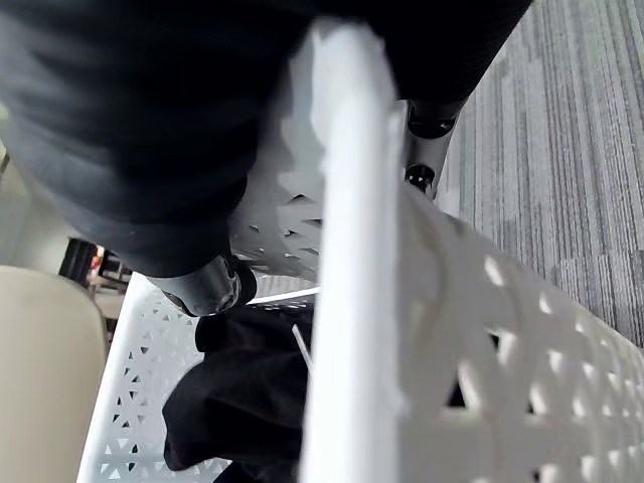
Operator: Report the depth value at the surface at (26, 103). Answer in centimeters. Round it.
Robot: 4 centimeters.
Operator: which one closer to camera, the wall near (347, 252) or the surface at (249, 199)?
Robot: The wall near (347, 252) is closer.
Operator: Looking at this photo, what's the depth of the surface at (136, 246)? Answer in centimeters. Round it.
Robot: 6 centimeters.
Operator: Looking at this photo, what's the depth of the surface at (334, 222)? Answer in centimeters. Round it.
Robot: Estimated at 5 centimeters.
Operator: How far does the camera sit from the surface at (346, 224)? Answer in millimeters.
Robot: Looks like 45 millimeters.
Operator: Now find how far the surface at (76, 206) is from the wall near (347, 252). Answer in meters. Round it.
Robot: Looks like 0.05 meters.
